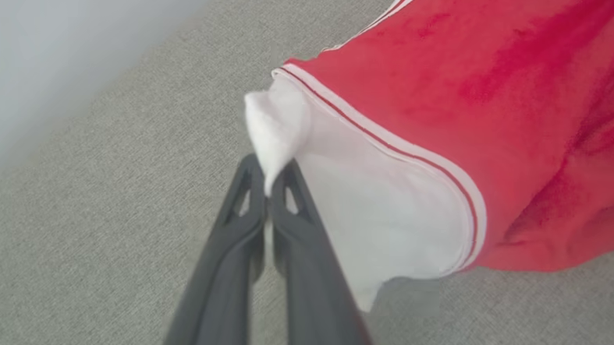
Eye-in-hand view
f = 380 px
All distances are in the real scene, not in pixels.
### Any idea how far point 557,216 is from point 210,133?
About 8.7 in.

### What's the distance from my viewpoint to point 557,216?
About 7.9 in.

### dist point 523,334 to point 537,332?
About 0.3 in.

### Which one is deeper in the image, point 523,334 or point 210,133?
Point 210,133.

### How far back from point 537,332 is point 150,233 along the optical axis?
About 2.3 in.

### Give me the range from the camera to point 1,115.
About 16.9 in.

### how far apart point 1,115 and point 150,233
About 13.1 in.

